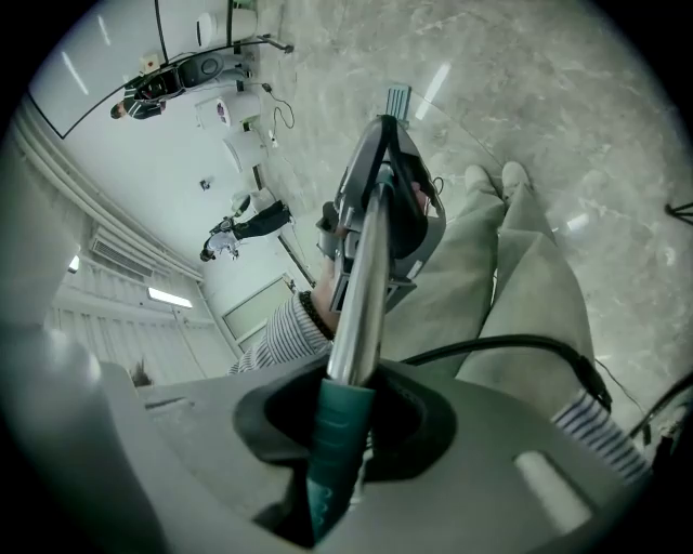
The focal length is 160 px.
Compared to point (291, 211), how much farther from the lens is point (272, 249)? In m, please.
roughly 1.53 m
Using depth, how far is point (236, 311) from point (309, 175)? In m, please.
roughly 3.84 m
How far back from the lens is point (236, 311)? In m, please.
roughly 3.69 m
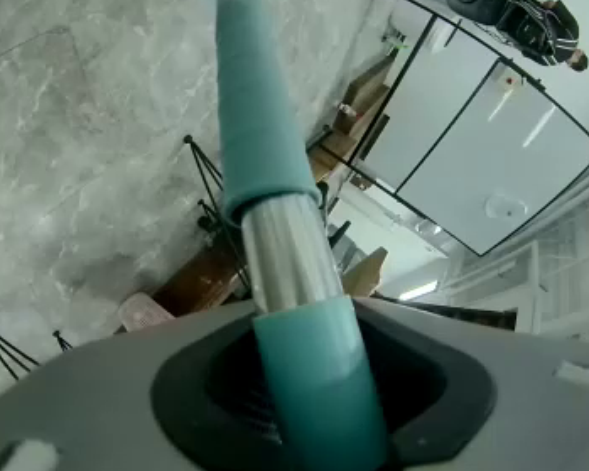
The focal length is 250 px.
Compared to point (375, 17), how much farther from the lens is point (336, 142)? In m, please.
roughly 0.90 m
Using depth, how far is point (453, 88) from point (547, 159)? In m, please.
roughly 1.45 m
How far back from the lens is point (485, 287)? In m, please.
roughly 2.81 m
